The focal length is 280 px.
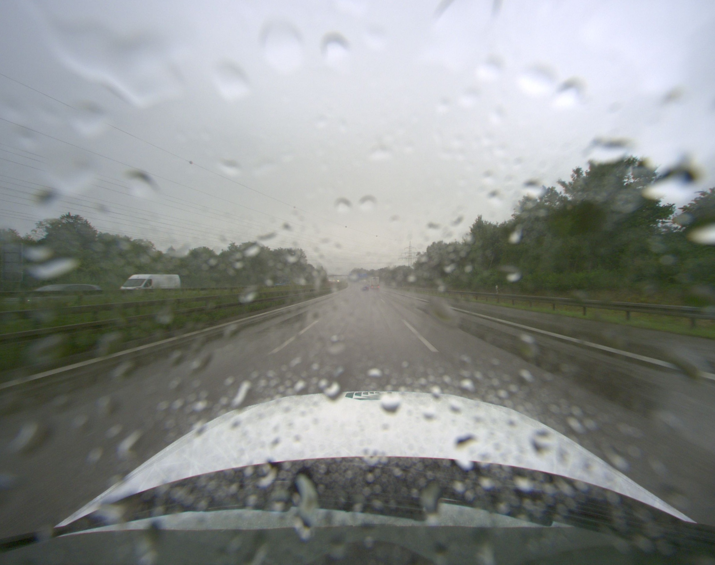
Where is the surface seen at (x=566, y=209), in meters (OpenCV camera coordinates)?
(15.26, -5.22, 20.29)

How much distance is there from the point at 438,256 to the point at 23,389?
56.0 m

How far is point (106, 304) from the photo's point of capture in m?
9.66

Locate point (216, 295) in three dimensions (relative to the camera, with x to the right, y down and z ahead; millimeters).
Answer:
(-6747, 605, 13871)

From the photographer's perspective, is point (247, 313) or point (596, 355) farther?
point (247, 313)

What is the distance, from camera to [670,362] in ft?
16.2

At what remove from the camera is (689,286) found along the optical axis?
38.2 feet

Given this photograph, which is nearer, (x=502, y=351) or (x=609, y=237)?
(x=502, y=351)

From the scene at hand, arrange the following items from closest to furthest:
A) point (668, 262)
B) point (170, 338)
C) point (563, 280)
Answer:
point (170, 338) < point (668, 262) < point (563, 280)

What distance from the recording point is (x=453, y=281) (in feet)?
144

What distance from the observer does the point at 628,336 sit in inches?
296

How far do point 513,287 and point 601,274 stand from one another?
10431 mm

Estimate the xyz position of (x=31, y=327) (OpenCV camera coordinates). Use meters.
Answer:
(-6.99, 0.96, 6.29)

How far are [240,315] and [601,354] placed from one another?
14377 millimetres

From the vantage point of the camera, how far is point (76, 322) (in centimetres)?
715

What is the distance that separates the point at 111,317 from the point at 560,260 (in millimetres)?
27520

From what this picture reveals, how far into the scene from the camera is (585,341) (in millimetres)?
6848

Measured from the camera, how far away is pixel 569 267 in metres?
21.4

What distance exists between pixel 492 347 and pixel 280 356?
4846mm

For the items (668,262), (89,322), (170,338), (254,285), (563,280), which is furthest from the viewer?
(254,285)

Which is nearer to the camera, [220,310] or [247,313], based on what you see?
[220,310]

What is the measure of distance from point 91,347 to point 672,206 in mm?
47816

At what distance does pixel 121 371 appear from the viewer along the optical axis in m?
8.19
